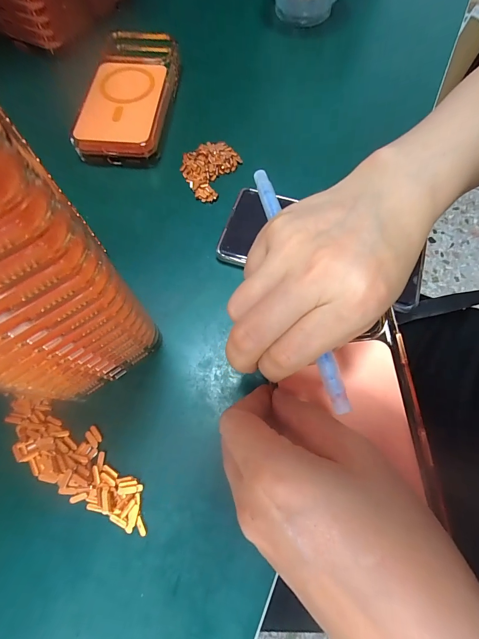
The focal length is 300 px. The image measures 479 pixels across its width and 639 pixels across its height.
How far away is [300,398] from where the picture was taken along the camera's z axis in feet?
0.55

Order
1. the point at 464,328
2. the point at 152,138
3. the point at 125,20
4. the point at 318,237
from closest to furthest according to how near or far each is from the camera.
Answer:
1. the point at 318,237
2. the point at 152,138
3. the point at 464,328
4. the point at 125,20

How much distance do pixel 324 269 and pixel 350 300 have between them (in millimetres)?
17

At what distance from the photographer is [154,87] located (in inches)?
11.83

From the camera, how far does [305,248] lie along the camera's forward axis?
0.455 feet

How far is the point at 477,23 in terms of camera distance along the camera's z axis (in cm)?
120.5

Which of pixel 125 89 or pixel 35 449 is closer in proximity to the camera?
pixel 35 449

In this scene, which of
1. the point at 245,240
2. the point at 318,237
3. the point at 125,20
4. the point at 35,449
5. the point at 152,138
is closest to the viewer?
the point at 318,237

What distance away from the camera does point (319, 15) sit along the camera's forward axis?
1.230ft

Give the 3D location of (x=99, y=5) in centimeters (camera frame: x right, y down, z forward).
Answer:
(-17.0, -38.2, 37.1)

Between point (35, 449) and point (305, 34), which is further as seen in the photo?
point (305, 34)

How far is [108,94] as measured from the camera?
11.76 inches

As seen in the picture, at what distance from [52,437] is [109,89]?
12.56 inches

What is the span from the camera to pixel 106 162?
29.4cm

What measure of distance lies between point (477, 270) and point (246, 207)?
1260 millimetres

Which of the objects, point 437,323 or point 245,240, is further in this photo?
point 437,323

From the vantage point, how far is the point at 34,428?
8.00 inches

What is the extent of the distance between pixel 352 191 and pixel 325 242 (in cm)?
4.4

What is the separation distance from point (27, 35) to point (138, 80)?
0.17 meters

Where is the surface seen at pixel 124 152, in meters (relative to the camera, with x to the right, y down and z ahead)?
(-0.106, -0.155, 0.282)

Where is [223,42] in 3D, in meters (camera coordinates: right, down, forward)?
(-0.022, -0.386, 0.425)

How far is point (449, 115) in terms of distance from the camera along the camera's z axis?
0.626 ft

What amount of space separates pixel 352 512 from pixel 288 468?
2.6cm
